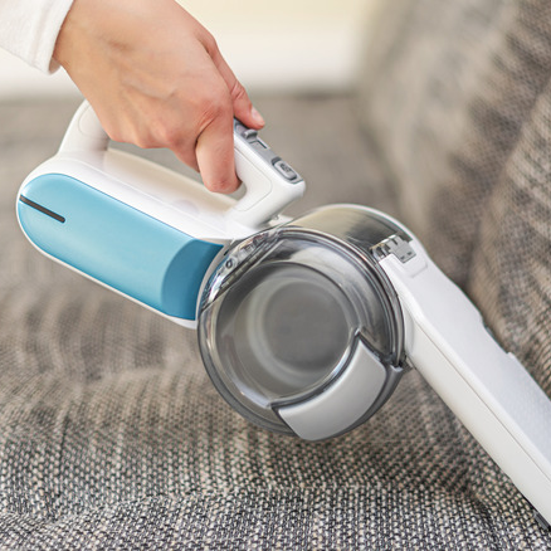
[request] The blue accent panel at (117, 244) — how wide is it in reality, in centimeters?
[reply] 5.2 cm.
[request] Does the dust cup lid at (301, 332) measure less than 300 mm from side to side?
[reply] Yes.
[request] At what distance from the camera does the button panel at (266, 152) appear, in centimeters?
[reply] 70.0 cm.
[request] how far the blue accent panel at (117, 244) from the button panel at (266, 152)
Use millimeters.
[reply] 114 mm.
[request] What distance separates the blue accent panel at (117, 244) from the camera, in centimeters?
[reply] 70.0 cm.
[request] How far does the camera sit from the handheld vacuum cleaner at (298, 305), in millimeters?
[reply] 654 mm.
